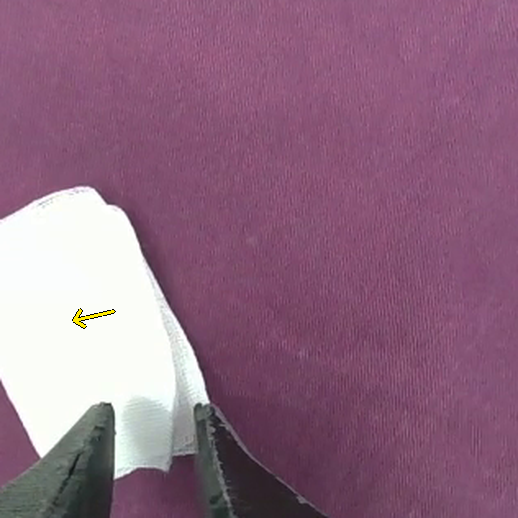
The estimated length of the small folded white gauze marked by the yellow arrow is 75 millimetres.
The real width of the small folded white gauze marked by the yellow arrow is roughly 49 millimetres.
